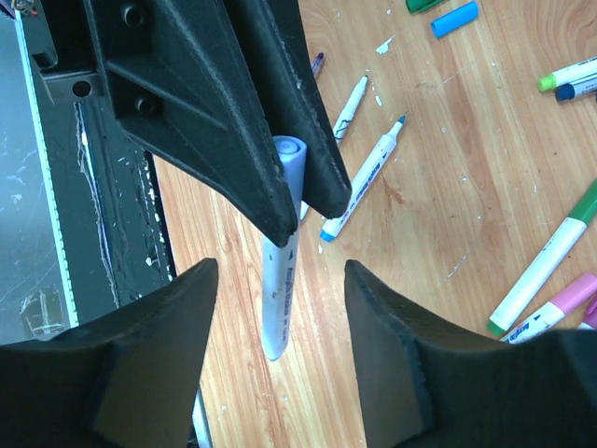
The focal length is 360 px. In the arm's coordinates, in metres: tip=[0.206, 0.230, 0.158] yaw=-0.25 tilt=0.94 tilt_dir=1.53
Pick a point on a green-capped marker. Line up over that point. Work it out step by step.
Green-capped marker: pixel (579, 218)
Going straight down, the gripper lands at: (280, 269)
Error right in the picture ≈ 0.161 m
Error up in the picture ≈ 0.026 m
Picture right, in the arm's axes = (cos(yaw), sin(yaw)) = (cos(-0.25), sin(-0.25)) = (0.969, -0.247)
Picture up, in the arm's axes = (-sin(yaw), cos(yaw)) = (0.247, 0.969)
Move = error right × picture right + error up × picture up = 0.161 × (0.969, -0.247) + 0.026 × (0.247, 0.969) = (0.162, -0.015) m
Target = tip + move = (0.206, 0.230) + (0.162, -0.015) = (0.368, 0.215) m
Distance to move = √(0.162² + (-0.015)²) = 0.163 m
Lined up already (within 0.02 m)? 0.163 ≥ 0.02, so no
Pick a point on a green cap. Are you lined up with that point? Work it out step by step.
Green cap: pixel (548, 83)
Going straight down, the gripper lands at: (280, 269)
Error right in the picture ≈ 0.145 m
Error up in the picture ≈ 0.118 m
Picture right, in the arm's axes = (cos(yaw), sin(yaw)) = (cos(-0.25), sin(-0.25)) = (0.969, -0.247)
Picture up, in the arm's axes = (-sin(yaw), cos(yaw)) = (0.247, 0.969)
Move = error right × picture right + error up × picture up = 0.145 × (0.969, -0.247) + 0.118 × (0.247, 0.969) = (0.170, 0.079) m
Target = tip + move = (0.206, 0.230) + (0.170, 0.079) = (0.376, 0.309) m
Distance to move = √(0.170² + 0.079²) = 0.187 m
Lined up (within 0.02 m)? 0.187 ≥ 0.02, so no
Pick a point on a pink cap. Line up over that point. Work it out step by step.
Pink cap: pixel (569, 299)
Going straight down, the gripper lands at: (280, 269)
Error right in the picture ≈ 0.154 m
Error up in the picture ≈ -0.027 m
Picture right, in the arm's axes = (cos(yaw), sin(yaw)) = (cos(-0.25), sin(-0.25)) = (0.969, -0.247)
Picture up, in the arm's axes = (-sin(yaw), cos(yaw)) = (0.247, 0.969)
Move = error right × picture right + error up × picture up = 0.154 × (0.969, -0.247) + (-0.027) × (0.247, 0.969) = (0.143, -0.064) m
Target = tip + move = (0.206, 0.230) + (0.143, -0.064) = (0.349, 0.166) m
Distance to move = √(0.143² + (-0.064)²) = 0.157 m
Lined up already (within 0.02 m)? 0.157 ≥ 0.02, so no
